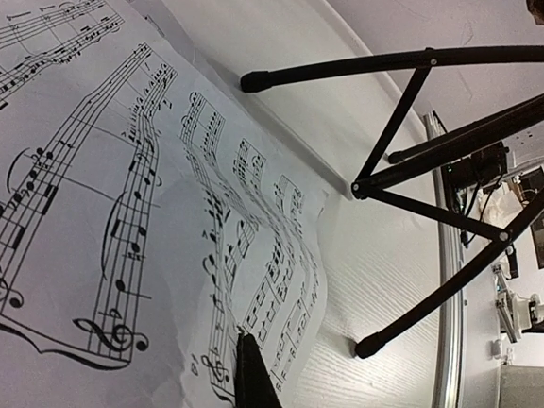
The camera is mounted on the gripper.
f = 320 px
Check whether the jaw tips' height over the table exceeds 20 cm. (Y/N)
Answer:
N
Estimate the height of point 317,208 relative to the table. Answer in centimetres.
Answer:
around 0.0 cm
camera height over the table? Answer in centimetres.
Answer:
around 17.2 cm
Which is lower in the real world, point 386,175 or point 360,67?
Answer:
point 386,175
